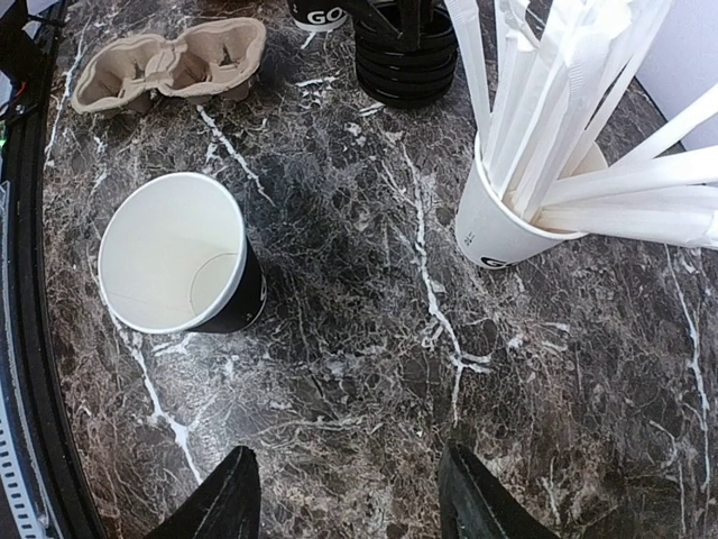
Taking the spot at (81, 367) as the closer one, how much farther is the spot at (109, 185)?
Answer: ~4.7 centimeters.
Range to the spot at (269, 228)?
Answer: ~30.1 centimeters.
I want to know how far the marble desk at (370, 337) is from the camera.
Answer: ~27.6 centimeters.
Please give distance of the marble desk at (370, 337) from the spot at (269, 228).
Answer: ~11.6 centimeters.
Estimate how far from the lens the spot at (476, 380) is.
Answer: ~26.5 centimeters.
